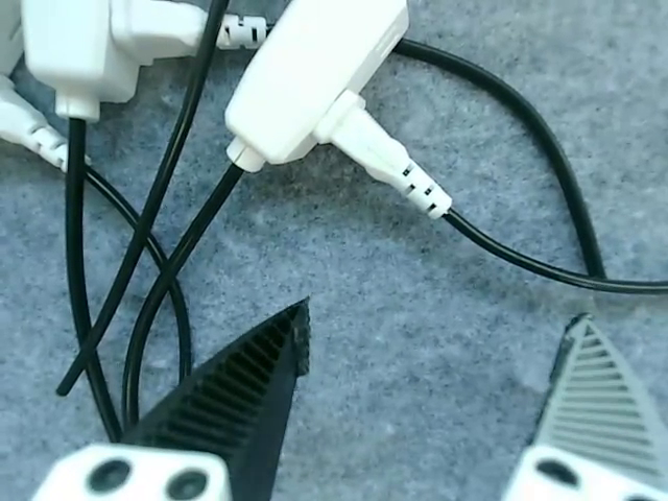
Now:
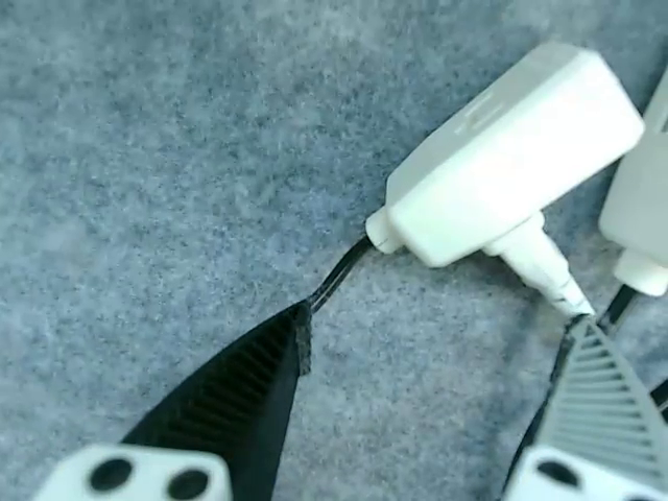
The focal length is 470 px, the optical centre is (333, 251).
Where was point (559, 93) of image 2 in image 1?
out of view
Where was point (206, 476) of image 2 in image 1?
on the gripper
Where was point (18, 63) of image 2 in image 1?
out of view
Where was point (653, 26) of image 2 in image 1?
out of view
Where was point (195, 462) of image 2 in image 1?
on the gripper
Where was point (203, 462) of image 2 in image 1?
on the gripper
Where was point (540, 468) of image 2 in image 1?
on the gripper
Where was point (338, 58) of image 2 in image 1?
out of view
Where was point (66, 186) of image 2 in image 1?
out of view
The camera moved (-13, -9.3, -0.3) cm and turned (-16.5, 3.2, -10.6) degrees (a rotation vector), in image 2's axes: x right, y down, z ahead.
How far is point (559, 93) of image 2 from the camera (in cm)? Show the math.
Match in image 1: out of view, so can't triangulate
Depth ≈ 8.5 cm
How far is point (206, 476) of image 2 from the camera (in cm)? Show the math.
Match in image 1: it moves with the camera, so can't triangulate
Depth ≈ 7.4 cm
